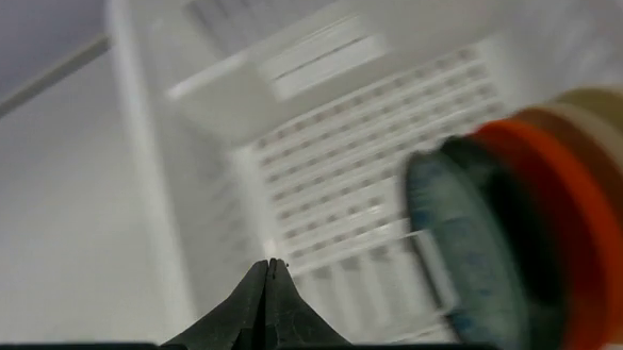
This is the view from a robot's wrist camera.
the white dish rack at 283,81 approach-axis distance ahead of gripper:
252 mm.
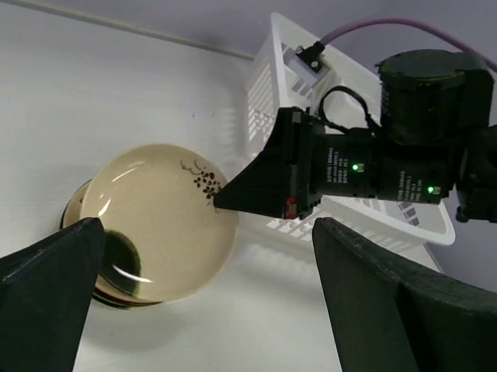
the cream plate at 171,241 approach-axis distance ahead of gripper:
118 mm.
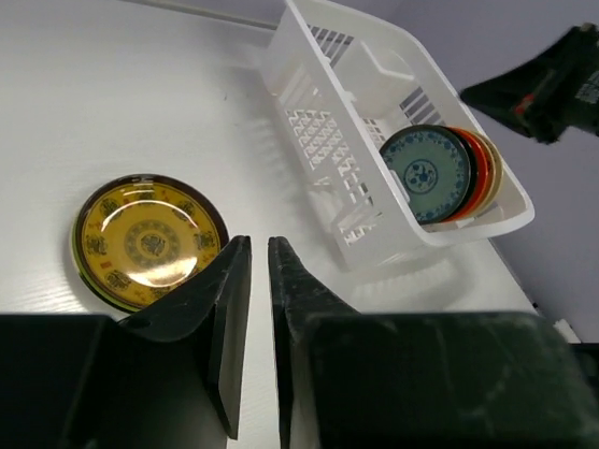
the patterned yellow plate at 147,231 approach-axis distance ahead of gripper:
164 mm.
